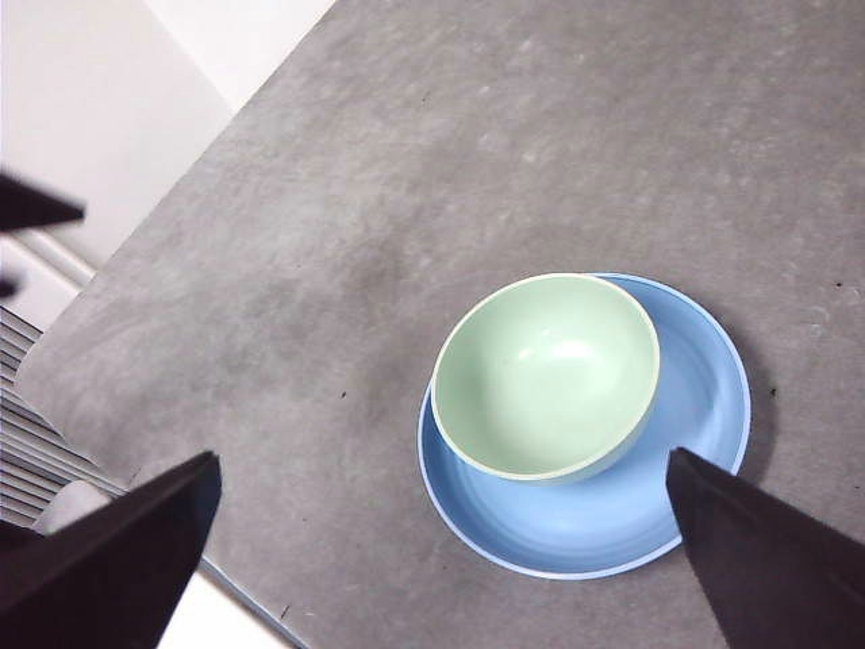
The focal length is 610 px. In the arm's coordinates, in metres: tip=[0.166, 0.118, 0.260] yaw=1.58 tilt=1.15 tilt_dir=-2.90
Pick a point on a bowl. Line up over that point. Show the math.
Bowl: pixel (546, 373)
Spot straight below the gripper: below the image
Gap right in the image ~ -0.036 m
Gap up in the image ~ 0.185 m
Image right, in the arm's axes = (cos(yaw), sin(yaw)) = (cos(1.58), sin(1.58)) = (-0.009, 1.000)
Image up, in the arm's axes = (-sin(yaw), cos(yaw)) = (-1.000, -0.009)
Move = gap right * image right + gap up * image up = -0.036 * (-0.009, 1.000) + 0.185 * (-1.000, -0.009) = (-0.185, -0.038) m
New position = tip + move = (0.166, 0.118) + (-0.185, -0.038) = (-0.019, 0.080) m
Distance to move = sqrt((-0.185)**2 + (-0.038)**2) = 0.189 m
Lined up before the move (within 0.02 m)? 0.189 >= 0.02, so no
